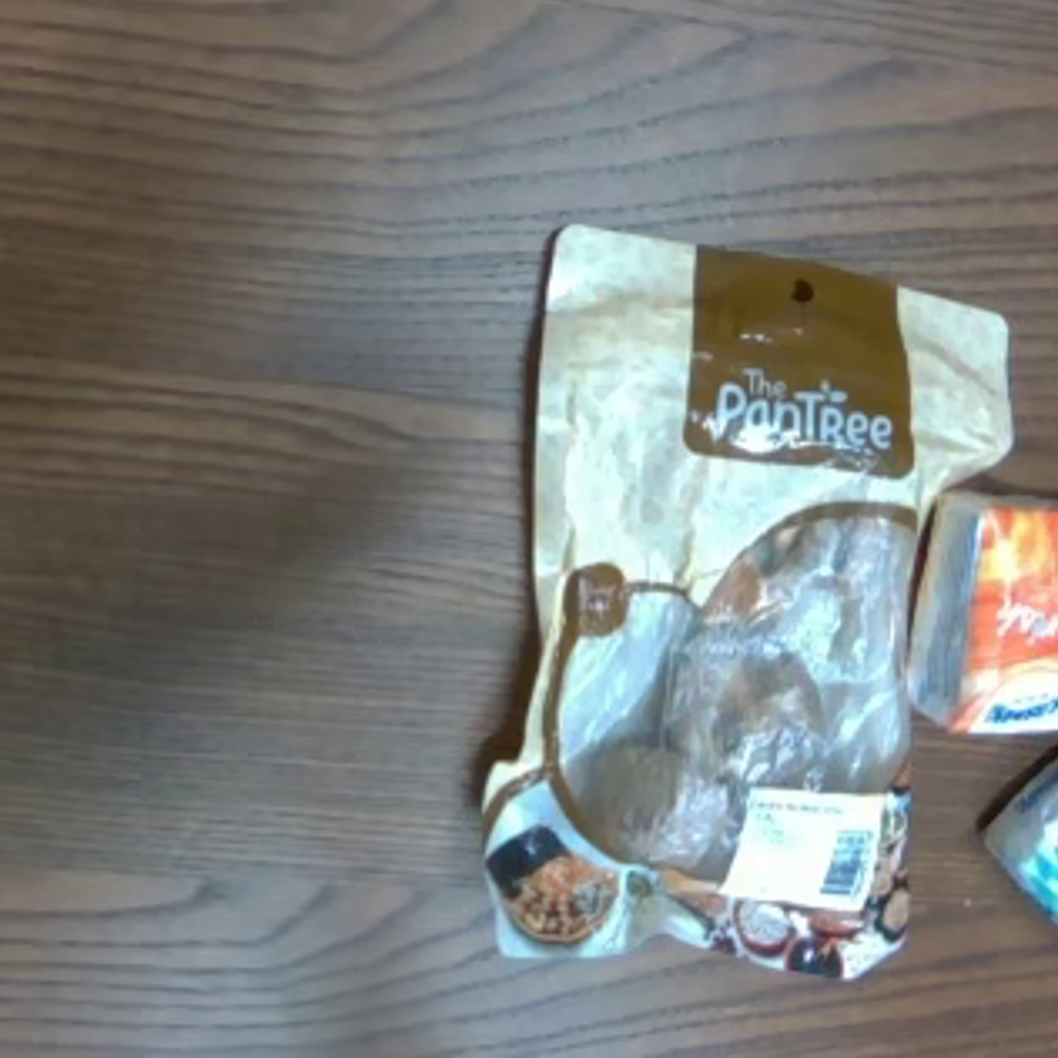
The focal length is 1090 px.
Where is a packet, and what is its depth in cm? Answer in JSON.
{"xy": [771, 390], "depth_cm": 32.0}
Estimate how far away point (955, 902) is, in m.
0.382
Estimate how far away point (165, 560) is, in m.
0.333
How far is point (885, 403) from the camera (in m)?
0.324
